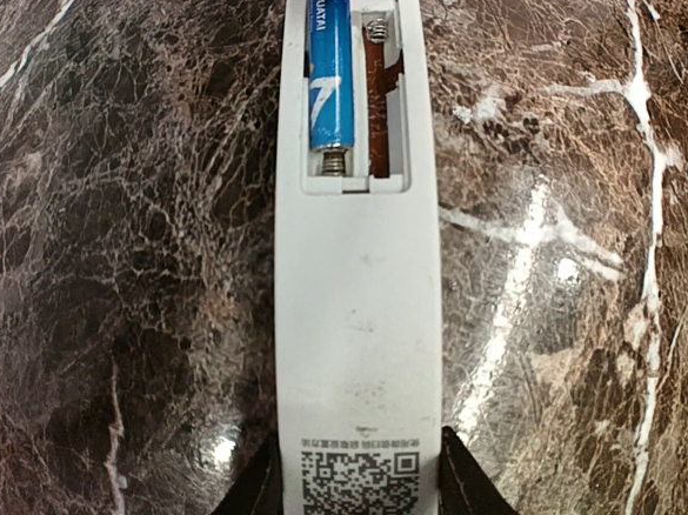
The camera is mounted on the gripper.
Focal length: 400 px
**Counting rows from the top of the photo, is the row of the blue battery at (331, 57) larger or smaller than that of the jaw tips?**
Smaller

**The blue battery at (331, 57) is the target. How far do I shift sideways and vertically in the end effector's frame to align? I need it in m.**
Left: 0.007 m, up: 0.089 m

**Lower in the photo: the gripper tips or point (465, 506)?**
Point (465, 506)

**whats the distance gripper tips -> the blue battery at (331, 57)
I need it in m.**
Approx. 0.096 m

